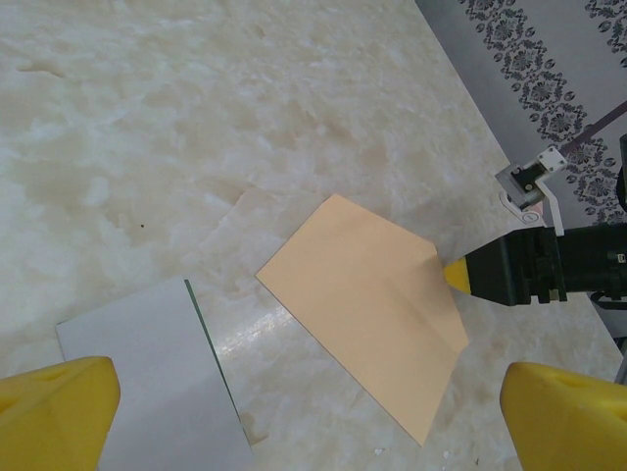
[INFO] viewer distance to the envelope at (362, 295): 37.4 centimeters
[INFO] camera depth of the letter at (148, 384): 25.4 centimeters
[INFO] straight-line distance the letter at (148, 384) to the envelope at (362, 295): 20.3 centimeters
